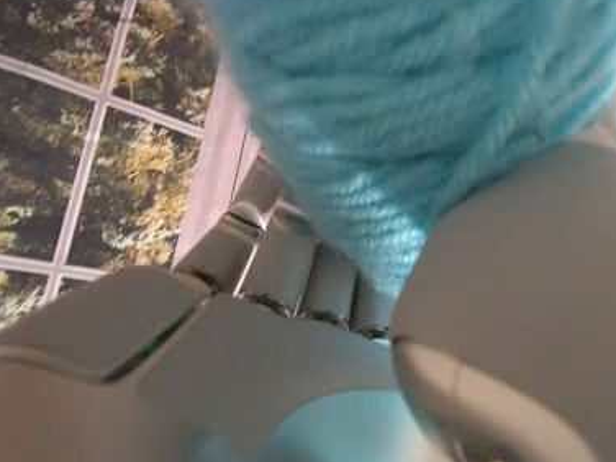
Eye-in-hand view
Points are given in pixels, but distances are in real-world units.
Prompt: For the log: distance between pixel [164, 215] and pixel [115, 192]?
Response: 0.060 m

Prompt: How far off is pixel [67, 241] from pixel [31, 298]?
Response: 0.069 m

Prompt: how far away is pixel [167, 230] from the camera in this shot
Response: 0.535 m

Prompt: Please report the distance between the lens and pixel [164, 215].
Response: 0.533 m

Prompt: Depth reading at pixel [12, 69]?
Response: 0.469 m

Prompt: What's the camera depth reading for pixel [31, 298]?
Response: 0.480 m

Prompt: Depth estimate for pixel [67, 241], please.
Response: 0.492 m

Prompt: What's the depth to pixel [17, 298]?
Response: 0.474 m

